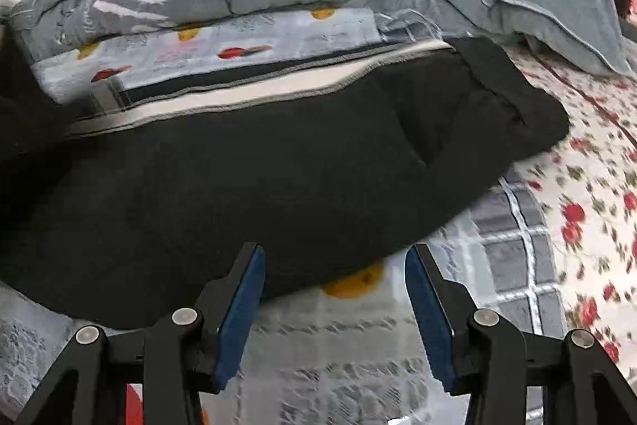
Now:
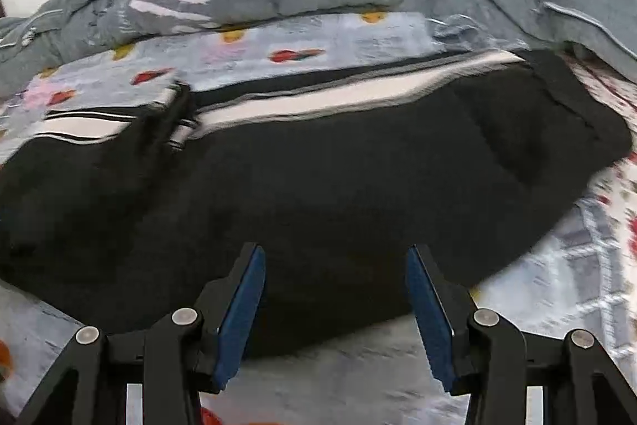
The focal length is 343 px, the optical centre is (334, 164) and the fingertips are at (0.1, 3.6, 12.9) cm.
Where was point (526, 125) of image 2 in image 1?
[447, 111]
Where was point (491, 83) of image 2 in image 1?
[415, 71]
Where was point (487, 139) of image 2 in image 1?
[402, 125]
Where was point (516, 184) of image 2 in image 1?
[427, 168]
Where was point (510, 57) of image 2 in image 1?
[439, 44]
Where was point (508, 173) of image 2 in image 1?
[420, 157]
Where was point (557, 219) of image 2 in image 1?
[469, 202]
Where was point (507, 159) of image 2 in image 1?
[421, 144]
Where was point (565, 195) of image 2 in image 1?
[481, 178]
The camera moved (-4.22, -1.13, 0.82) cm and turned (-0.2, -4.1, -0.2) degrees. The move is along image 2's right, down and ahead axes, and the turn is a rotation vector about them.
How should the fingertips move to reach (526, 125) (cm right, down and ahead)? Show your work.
In image 1: (447, 111)
Lens distortion: too large to triangulate
Depth ~ 21.5 cm
Right of the camera ~ 13.7 cm
Down from the camera ~ -2.7 cm
Offset = (right, down, depth) - fingertips = (13.7, -2.7, 21.5) - (0.1, 3.6, 12.9) = (13.6, -6.3, 8.6) cm
Would the fingertips close on that exact spot? no
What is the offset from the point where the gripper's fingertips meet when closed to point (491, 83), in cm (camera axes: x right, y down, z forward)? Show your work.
In image 1: (415, 71)
Lens distortion: too large to triangulate
Depth ~ 25.3 cm
Right of the camera ~ 12.9 cm
Down from the camera ~ -6.6 cm
Offset = (right, down, depth) - fingertips = (12.9, -6.6, 25.3) - (0.1, 3.6, 12.9) = (12.8, -10.2, 12.4) cm
Would the fingertips close on that exact spot? no
